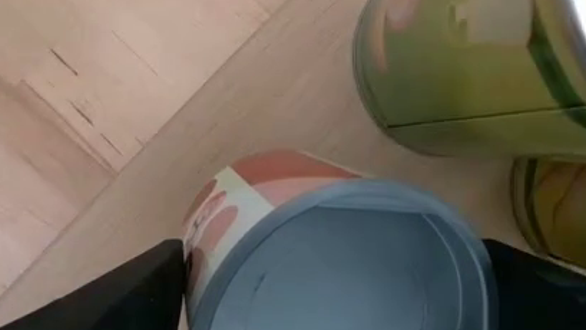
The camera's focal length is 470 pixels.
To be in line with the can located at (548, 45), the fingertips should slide 1.0 in right.
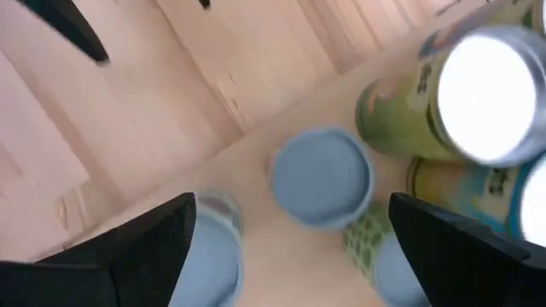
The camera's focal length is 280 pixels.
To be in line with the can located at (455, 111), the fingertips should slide 3.1 in right.
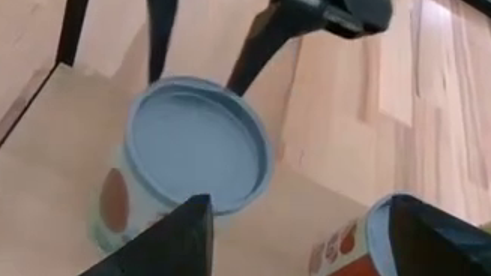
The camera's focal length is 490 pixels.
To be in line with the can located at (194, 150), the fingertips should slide 1.6 in left.
